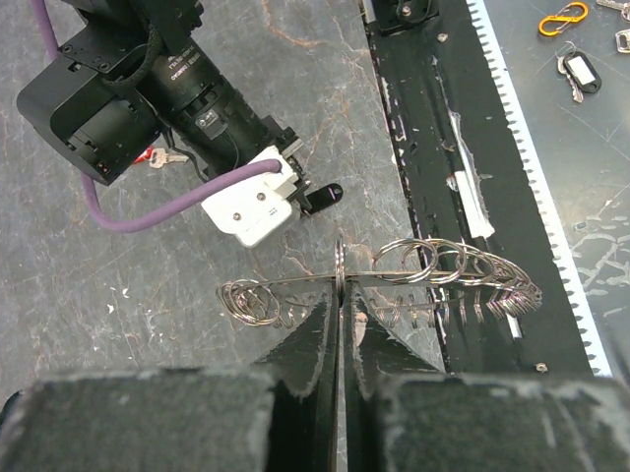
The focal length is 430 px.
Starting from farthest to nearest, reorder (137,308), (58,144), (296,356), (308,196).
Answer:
1. (137,308)
2. (308,196)
3. (58,144)
4. (296,356)

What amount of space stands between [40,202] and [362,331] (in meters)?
0.603

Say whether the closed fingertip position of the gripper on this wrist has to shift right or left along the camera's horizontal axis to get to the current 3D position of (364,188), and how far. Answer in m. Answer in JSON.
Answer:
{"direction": "right", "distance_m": 0.043}

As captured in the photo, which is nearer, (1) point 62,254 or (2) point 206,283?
(2) point 206,283

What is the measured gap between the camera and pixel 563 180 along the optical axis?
1.240ft

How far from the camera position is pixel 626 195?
35.7cm

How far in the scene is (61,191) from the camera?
568 mm

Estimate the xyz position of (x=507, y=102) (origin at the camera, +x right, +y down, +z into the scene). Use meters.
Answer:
(0.194, -0.135, 0.414)

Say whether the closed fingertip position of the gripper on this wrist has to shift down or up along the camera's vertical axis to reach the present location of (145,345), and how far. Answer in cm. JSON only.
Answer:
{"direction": "down", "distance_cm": 9.9}

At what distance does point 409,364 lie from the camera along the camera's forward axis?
7.7 centimetres

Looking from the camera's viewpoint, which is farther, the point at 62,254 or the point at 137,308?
the point at 62,254

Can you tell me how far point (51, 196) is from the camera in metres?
0.572

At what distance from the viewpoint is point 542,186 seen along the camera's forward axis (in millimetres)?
383

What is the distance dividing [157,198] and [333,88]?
9.60 inches

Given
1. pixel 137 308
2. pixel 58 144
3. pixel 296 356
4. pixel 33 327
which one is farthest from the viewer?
pixel 33 327

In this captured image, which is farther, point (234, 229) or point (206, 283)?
point (206, 283)

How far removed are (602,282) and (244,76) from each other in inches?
17.58

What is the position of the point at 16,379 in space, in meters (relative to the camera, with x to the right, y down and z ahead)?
(-0.342, 0.165, 0.512)

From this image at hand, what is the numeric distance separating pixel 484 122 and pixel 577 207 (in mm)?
121

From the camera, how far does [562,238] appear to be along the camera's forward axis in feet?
1.200

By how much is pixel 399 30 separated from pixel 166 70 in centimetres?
29.9

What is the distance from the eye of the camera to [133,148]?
29.3 cm

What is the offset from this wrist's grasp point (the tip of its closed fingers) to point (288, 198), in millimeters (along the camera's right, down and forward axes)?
(-26, -44, 135)

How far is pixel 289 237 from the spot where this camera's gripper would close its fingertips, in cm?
30.5

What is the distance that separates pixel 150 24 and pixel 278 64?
0.926 ft

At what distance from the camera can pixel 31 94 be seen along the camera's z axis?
0.264m

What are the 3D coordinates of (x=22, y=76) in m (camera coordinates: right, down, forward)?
(-0.428, -0.235, 0.654)
